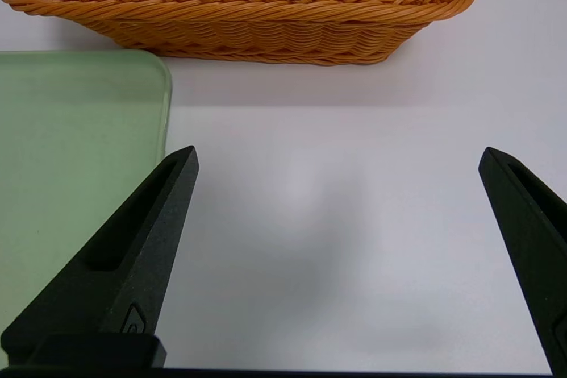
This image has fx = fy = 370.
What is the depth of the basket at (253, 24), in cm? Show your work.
Actual size: about 23.2 cm
Edges: (58, 16), (451, 16)
Apparent size = 451 - 58 = 393 px
Depth = focal length * actual size / apparent size = 370 * 23.2 / 393 = 21.8 cm
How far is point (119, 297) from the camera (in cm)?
7.2
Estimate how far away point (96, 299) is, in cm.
7.1
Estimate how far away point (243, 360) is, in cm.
21.8
